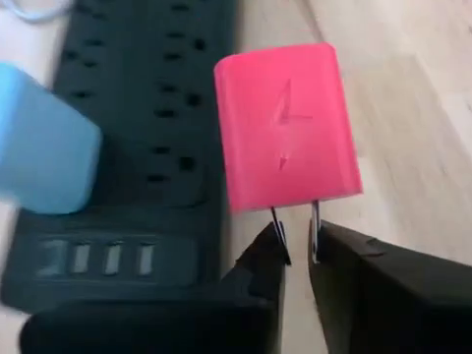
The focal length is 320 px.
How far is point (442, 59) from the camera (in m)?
0.166
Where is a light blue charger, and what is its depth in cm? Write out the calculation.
Pixel: (23, 143)
Endpoints: (1, 198), (35, 82)
Apparent size = √((35 − 1)² + (198 − 82)²) = 121 px
Real size ≈ 4.0 cm
Depth = focal length × real size ÷ apparent size = 320 × 4.0 ÷ 121 = 10.6 cm
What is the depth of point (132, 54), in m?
0.163
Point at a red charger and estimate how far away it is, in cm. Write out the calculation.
Pixel: (291, 166)
Endpoints: (275, 48), (297, 204)
Apparent size = √((297 − 275)² + (204 − 48)²) = 158 px
Real size ≈ 4.0 cm
Depth = focal length × real size ÷ apparent size = 320 × 4.0 ÷ 158 = 8.1 cm
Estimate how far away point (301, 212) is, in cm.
15.0
